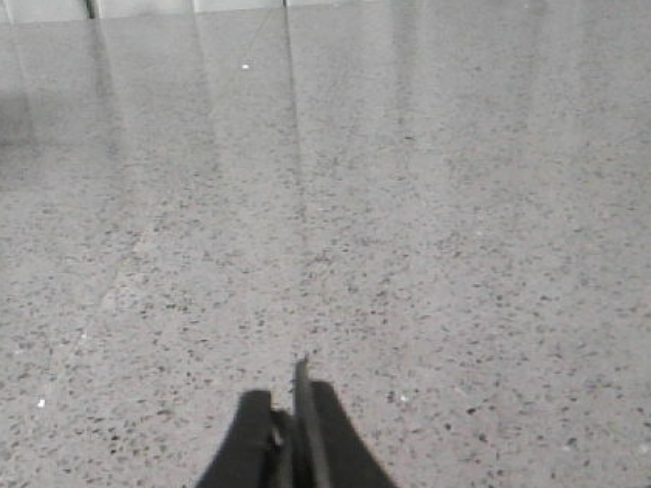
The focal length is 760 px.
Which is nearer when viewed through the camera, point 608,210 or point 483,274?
point 483,274

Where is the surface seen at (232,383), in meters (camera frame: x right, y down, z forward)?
(-0.030, 0.045, 0.245)

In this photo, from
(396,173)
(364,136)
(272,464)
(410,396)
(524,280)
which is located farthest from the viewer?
(364,136)

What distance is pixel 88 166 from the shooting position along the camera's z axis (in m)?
0.419

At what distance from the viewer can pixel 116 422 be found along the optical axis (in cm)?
23.3

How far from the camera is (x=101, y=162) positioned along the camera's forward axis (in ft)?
1.377

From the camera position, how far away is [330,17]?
2.261 feet

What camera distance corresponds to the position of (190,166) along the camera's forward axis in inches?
16.06

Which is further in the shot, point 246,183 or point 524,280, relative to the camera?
point 246,183

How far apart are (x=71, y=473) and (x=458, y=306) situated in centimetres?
14.1

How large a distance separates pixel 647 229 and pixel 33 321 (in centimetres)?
24.4

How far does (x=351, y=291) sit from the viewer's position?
0.949 ft

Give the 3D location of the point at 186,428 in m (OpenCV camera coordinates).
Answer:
(-0.042, 0.056, 0.229)

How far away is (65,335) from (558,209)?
0.689 feet

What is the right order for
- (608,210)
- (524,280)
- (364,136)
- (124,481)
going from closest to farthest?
(124,481)
(524,280)
(608,210)
(364,136)

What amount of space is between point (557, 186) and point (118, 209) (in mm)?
206

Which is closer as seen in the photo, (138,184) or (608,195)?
(608,195)

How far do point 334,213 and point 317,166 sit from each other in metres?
0.056

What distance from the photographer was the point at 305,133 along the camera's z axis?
0.437 meters

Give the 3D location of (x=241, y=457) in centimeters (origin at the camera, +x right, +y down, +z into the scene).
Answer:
(-1.0, 2.5, 9.0)

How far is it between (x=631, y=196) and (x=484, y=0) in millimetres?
405

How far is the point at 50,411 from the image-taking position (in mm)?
239

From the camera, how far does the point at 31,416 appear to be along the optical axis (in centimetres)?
23.7
